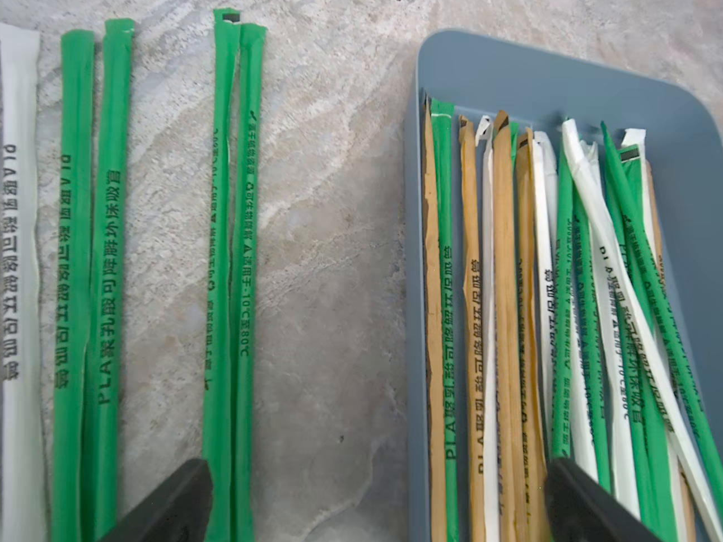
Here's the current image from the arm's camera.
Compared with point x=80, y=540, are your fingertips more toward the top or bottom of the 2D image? top
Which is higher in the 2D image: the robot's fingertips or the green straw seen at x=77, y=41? the green straw seen at x=77, y=41
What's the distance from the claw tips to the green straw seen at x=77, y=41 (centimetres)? 22.2 centimetres
